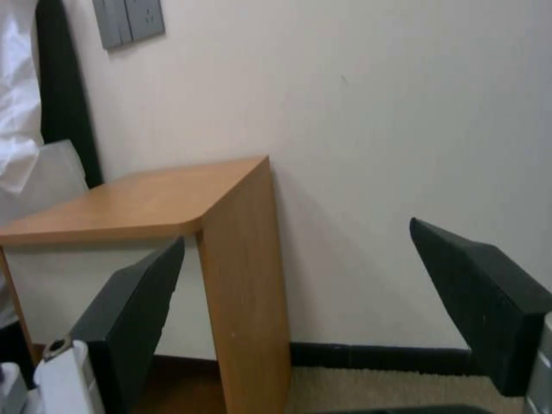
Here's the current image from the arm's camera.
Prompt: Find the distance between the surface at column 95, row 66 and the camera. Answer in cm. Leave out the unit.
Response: 70.9

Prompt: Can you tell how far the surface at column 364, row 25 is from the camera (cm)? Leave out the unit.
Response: 55.3

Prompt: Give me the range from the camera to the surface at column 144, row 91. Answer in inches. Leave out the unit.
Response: 27.4

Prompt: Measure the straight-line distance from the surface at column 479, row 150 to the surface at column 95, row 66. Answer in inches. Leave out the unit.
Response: 35.6

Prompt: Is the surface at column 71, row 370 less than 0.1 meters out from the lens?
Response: Yes.

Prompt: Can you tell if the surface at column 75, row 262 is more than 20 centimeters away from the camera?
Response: Yes.

